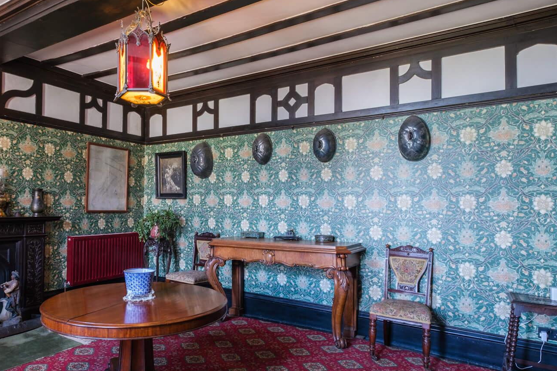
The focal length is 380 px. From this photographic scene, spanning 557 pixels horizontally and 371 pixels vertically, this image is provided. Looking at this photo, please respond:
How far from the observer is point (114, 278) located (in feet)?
17.7

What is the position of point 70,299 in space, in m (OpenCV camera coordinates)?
(-1.45, 0.79, 2.47)

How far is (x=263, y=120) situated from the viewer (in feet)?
17.1

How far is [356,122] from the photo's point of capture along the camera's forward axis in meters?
4.59

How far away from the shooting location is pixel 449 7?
3.60 m

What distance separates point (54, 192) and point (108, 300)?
2926 millimetres

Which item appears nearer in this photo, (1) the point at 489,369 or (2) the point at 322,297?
(1) the point at 489,369

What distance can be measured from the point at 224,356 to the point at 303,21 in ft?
10.7

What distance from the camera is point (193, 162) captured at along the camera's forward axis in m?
5.60

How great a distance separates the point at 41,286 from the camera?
14.0 feet

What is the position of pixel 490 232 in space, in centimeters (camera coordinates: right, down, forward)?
(197, 45, 393)

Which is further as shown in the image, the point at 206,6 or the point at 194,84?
the point at 194,84

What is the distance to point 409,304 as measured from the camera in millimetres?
3767

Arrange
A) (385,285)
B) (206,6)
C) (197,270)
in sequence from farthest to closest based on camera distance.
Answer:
1. (197,270)
2. (385,285)
3. (206,6)

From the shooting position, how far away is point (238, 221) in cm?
530

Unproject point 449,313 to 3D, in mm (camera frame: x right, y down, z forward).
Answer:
(1658, 1271, 4027)

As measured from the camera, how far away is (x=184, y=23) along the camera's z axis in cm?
362

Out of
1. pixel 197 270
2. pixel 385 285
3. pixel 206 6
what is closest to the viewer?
pixel 206 6

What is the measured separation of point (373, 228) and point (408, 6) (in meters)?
2.22

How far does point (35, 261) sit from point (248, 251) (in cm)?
257

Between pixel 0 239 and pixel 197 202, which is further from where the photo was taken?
pixel 197 202

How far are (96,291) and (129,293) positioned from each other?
0.36 m

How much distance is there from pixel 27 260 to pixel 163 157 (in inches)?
98.9
